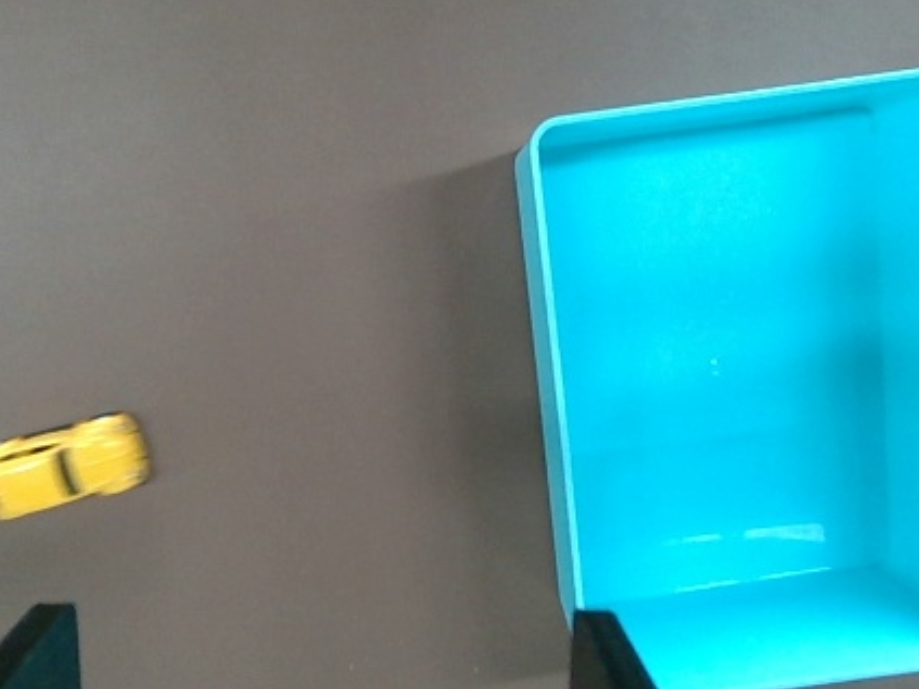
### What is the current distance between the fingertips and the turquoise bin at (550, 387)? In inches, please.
Distance from the claw tips to the turquoise bin at (550, 387) is estimated at 12.0 inches.

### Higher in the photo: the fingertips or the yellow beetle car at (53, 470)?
In the photo, the yellow beetle car at (53, 470) appears higher than the fingertips.

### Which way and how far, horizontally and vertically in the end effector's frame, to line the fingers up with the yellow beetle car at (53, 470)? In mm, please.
Aligning the claw with the yellow beetle car at (53, 470) in the gripper's frame takes 187 millimeters left and 68 millimeters down.

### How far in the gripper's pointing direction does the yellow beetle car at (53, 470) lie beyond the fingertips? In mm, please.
The remaining forward travel before the fingers are even with the yellow beetle car at (53, 470) is 336 millimeters.

